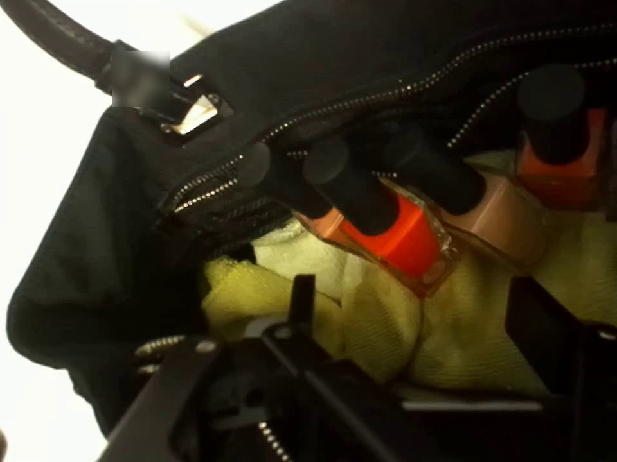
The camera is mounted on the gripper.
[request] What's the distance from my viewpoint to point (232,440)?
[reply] About 11.6 cm.
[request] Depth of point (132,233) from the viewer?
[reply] About 18.2 cm.
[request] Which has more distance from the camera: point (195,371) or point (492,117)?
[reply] Point (492,117).
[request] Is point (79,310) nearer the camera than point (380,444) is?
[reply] No.
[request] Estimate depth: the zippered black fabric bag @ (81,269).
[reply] About 16.8 cm.
